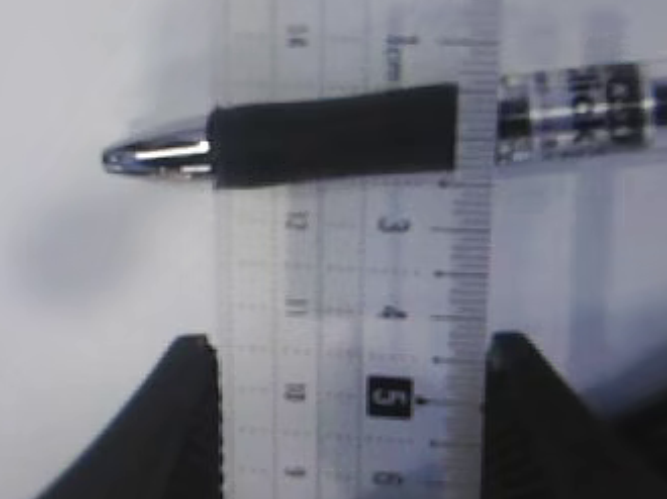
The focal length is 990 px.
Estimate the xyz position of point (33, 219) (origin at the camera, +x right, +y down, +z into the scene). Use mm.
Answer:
(-45, -5, 149)

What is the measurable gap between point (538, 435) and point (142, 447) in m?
0.036

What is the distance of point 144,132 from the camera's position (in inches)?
5.58

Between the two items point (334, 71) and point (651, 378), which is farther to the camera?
point (651, 378)

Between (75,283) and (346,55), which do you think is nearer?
(346,55)

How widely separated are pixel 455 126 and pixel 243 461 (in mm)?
52

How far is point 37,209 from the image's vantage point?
149 millimetres

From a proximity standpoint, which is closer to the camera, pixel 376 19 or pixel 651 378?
pixel 376 19

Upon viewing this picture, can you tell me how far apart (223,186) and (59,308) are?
3.7 centimetres

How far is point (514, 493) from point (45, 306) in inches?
3.36

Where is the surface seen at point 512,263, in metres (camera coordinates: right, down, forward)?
(0.026, 0.002, 0.143)

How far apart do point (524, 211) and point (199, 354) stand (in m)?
0.054

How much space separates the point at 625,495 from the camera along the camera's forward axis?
0.275ft

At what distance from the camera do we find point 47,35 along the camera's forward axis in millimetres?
140

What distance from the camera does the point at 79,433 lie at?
0.529ft

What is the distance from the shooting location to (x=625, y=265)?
0.462 feet

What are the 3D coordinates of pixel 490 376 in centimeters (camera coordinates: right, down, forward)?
(1.6, 1.3, 10.6)

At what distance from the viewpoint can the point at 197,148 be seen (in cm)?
13.3

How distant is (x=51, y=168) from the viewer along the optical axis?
146 millimetres

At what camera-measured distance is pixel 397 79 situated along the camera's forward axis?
0.407 feet
